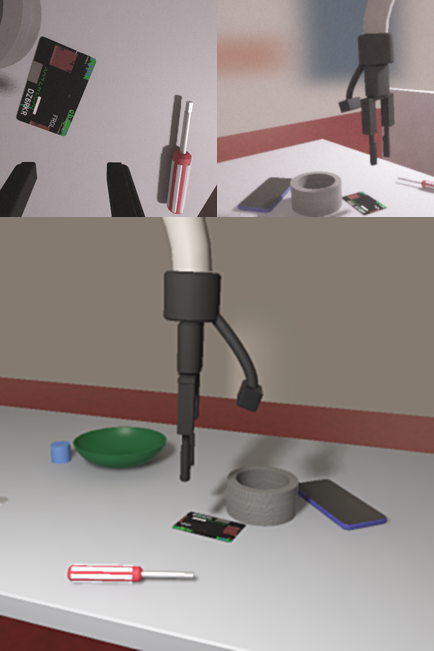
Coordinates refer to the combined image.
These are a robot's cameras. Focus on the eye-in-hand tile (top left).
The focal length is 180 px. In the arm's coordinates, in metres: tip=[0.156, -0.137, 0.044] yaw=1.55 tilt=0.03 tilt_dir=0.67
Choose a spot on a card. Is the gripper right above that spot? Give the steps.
Card: at (54, 86)
Where the gripper would land: (77, 116)
Offset right in the picture ~ -0.022 m
Offset up in the picture ~ 0.032 m
Picture right, in the arm's axes = (cos(yaw), sin(yaw)) = (cos(1.55), sin(1.55)) = (0.021, 1.000)
Picture up, in the arm's axes = (-sin(yaw), cos(yaw)) = (-1.000, 0.021)
Move = offset right * picture right + offset up * picture up = -0.022 * (0.021, 1.000) + 0.032 * (-1.000, 0.021) = (-0.032, -0.021) m
Target = tip + move = (0.156, -0.137) + (-0.032, -0.021) = (0.124, -0.158) m
Distance to move = sqrt((-0.032)**2 + (-0.021)**2) = 0.038 m
Lined up (within 0.02 m)? 0.038 >= 0.02, so no
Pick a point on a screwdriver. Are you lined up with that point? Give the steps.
Screwdriver: at (180, 167)
Where the gripper would land: (77, 116)
Offset right in the picture ~ 0.105 m
Offset up in the picture ~ -0.051 m
Picture right, in the arm's axes = (cos(yaw), sin(yaw)) = (cos(1.55), sin(1.55)) = (0.021, 1.000)
Picture up, in the arm's axes = (-sin(yaw), cos(yaw)) = (-1.000, 0.021)
Move = offset right * picture right + offset up * picture up = 0.105 * (0.021, 1.000) + (-0.051) * (-1.000, 0.021) = (0.053, 0.104) m
Target = tip + move = (0.156, -0.137) + (0.053, 0.104) = (0.209, -0.033) m
Distance to move = sqrt(0.053**2 + 0.104**2) = 0.117 m
Lined up (within 0.02 m)? 0.117 >= 0.02, so no
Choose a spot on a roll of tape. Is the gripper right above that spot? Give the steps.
Roll of tape: at (10, 32)
Where the gripper would land: (77, 116)
Offset right in the picture ~ -0.039 m
Offset up in the picture ~ 0.077 m
Picture right, in the arm's axes = (cos(yaw), sin(yaw)) = (cos(1.55), sin(1.55)) = (0.021, 1.000)
Picture up, in the arm's axes = (-sin(yaw), cos(yaw)) = (-1.000, 0.021)
Move = offset right * picture right + offset up * picture up = -0.039 * (0.021, 1.000) + 0.077 * (-1.000, 0.021) = (-0.078, -0.037) m
Target = tip + move = (0.156, -0.137) + (-0.078, -0.037) = (0.078, -0.174) m
Distance to move = sqrt((-0.078)**2 + (-0.037)**2) = 0.086 m
Lined up (within 0.02 m)? 0.086 >= 0.02, so no
